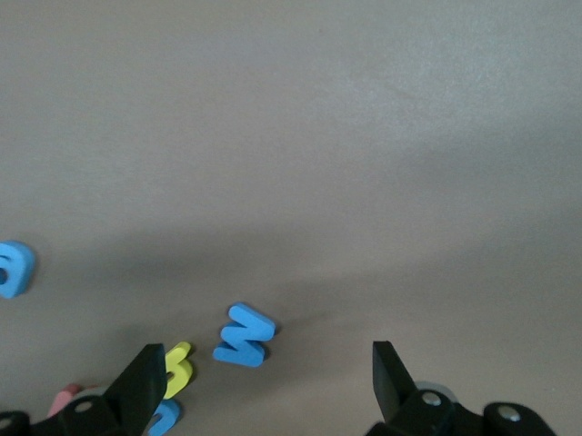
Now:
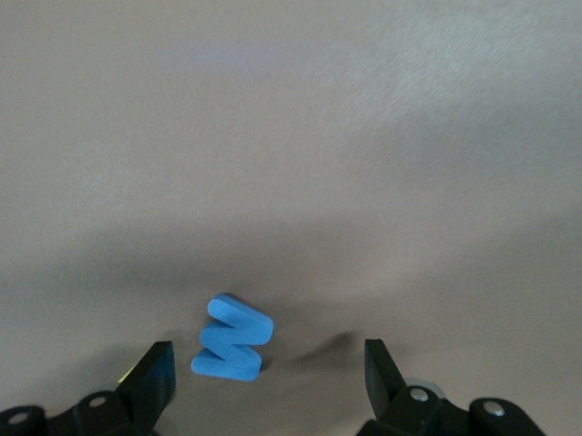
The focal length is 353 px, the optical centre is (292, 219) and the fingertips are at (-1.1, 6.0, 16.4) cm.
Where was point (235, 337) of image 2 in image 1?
[247, 334]
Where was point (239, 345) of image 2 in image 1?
[250, 340]
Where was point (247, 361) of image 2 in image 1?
[255, 353]
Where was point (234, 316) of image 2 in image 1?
[247, 319]
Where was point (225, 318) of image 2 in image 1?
[241, 320]
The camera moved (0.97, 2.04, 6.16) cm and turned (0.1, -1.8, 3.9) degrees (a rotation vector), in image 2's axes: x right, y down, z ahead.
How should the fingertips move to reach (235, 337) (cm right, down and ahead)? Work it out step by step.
Same point in image 1: (247, 334)
Lens distortion: small
Without the rotation = (247, 334) rotated by (-0.1, 1.8, -3.9) degrees = (266, 337)
Disparity in x = 266 - 235 = 31 px
Pixels from centre = 266 - 292 = -26 px
Depth = (focal length * move right - pixels from centre * move ahead) / disparity = (353 * 0.97 - (-26) * 6.16) / 31 = (342.41 - (-160.16)) / 31 = 502.57 / 31 = 16.2 cm
Right of the camera = (x - centre x) * depth / focal length = (235 - 292) * 16.2 / 353 = -2.6 cm
Down from the camera = (y - centre y) * depth / focal length = (337 - 219) * 16.2 / 353 = 5.4 cm
Offset = (right, down, depth) - fingertips = (-2.6, 5.4, 16.2) - (-1.1, 6.0, 16.4) = (-1.5, -0.6, -0.2) cm
If I closed now, would that point be between the fingertips? yes
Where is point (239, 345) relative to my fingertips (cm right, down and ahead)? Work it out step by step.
Same point in image 1: (250, 340)
Lens distortion: small
Without the rotation = (250, 340) rotated by (-0.1, 1.8, -3.9) degrees = (269, 343)
Disparity in x = 269 - 239 = 30 px
Pixels from centre = 269 - 292 = -23 px
Depth = (focal length * move right - pixels from centre * move ahead) / disparity = (353 * 0.97 - (-23) * 6.16) / 30 = (342.41 - (-141.68)) / 30 = 484.09 / 30 = 16.1 cm
Right of the camera = (x - centre x) * depth / focal length = (239 - 292) * 16.1 / 353 = -2.4 cm
Down from the camera = (y - centre y) * depth / focal length = (345 - 219) * 16.1 / 353 = 5.7 cm
Offset = (right, down, depth) - fingertips = (-2.4, 5.7, 16.1) - (-1.1, 6.0, 16.4) = (-1.3, -0.3, -0.3) cm
If I closed now, would that point be between the fingertips? yes
